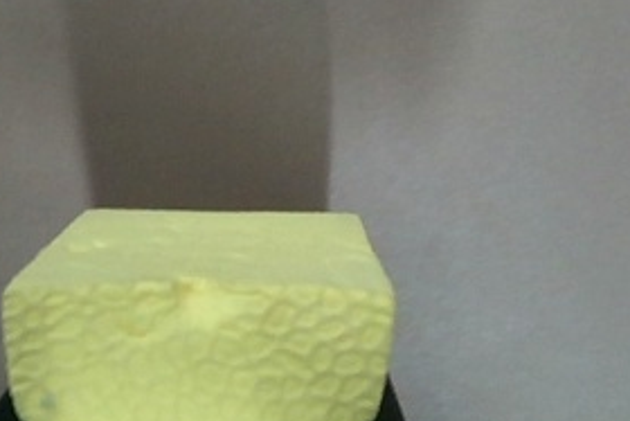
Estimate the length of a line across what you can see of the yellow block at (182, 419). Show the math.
Physical size ≈ 5.1 cm
Endpoints: (25, 419), (370, 419)
Apparent size = 370 - 25 = 345 px
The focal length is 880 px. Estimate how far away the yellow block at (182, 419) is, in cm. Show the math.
Depth = focal length × physical size / apparent size = 880 × 5.1 / 345 = 13.0 cm
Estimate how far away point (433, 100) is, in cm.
22.5
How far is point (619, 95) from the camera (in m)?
0.221
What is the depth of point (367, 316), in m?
0.128
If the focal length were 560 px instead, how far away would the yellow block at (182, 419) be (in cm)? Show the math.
Depth = focal length × physical size / apparent size = 560 × 5.1 / 345 = 8.3 cm
